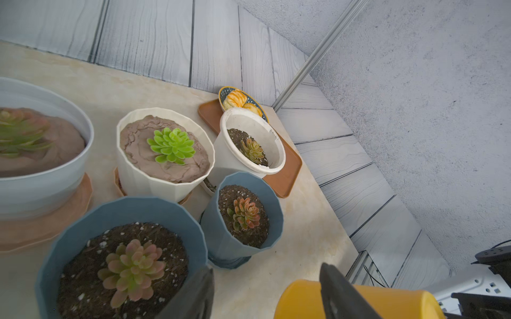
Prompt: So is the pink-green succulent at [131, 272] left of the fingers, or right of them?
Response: Left.

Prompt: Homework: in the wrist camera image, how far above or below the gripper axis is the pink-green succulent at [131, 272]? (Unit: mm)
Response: 98 millimetres down.

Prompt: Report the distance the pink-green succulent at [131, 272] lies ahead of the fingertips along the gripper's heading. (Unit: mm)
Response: 67 millimetres.

